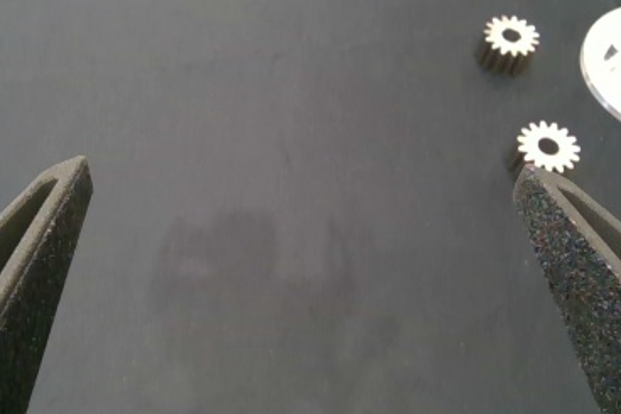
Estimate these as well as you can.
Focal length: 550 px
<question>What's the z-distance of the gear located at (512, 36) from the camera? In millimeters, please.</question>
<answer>432</answer>
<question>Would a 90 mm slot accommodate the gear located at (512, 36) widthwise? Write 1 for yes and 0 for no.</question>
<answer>1</answer>
